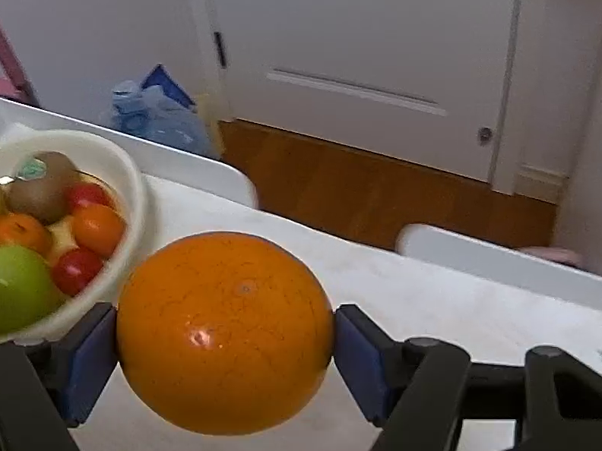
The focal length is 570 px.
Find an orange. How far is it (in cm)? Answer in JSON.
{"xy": [224, 325], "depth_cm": 12.1}
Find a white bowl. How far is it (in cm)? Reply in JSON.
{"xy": [93, 154], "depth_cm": 41.8}
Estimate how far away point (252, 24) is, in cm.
137.3
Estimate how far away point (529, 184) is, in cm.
123.1
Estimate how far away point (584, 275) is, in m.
0.258
